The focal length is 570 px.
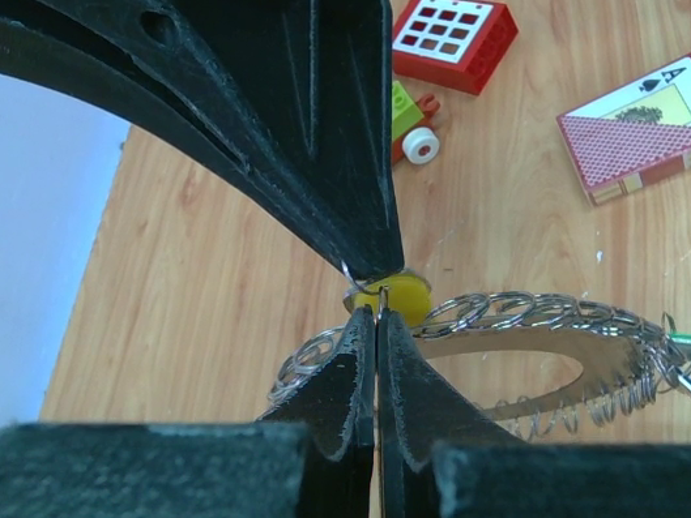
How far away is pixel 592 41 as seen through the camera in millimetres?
402

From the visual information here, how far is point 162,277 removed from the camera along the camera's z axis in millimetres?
585

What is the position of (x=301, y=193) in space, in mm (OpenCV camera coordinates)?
(-11, -16, 141)

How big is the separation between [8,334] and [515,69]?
0.573 m

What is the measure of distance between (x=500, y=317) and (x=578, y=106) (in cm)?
25.7

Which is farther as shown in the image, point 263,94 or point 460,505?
point 263,94

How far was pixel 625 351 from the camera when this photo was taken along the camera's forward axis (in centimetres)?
18.2

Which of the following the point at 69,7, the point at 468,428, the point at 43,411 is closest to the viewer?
the point at 468,428

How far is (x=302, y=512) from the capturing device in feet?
0.105

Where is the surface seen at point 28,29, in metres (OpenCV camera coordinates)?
(-0.071, -0.052, 0.131)

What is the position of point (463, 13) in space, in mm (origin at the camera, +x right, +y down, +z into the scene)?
(93, -194, 438)

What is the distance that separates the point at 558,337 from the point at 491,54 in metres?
0.323

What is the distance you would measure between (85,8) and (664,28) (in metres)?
0.387

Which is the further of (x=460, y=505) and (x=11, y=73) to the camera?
(x=11, y=73)

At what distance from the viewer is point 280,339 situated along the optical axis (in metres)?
0.465

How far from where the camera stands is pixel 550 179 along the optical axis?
0.380m

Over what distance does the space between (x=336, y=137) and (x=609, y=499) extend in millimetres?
128

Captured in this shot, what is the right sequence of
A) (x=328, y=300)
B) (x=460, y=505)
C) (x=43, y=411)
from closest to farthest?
1. (x=460, y=505)
2. (x=328, y=300)
3. (x=43, y=411)

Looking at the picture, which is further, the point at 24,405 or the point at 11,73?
the point at 24,405

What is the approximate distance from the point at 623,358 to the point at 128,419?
47.2 cm

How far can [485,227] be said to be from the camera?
1.298 feet

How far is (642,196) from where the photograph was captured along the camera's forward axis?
34.0 centimetres

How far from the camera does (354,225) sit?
0.477 ft
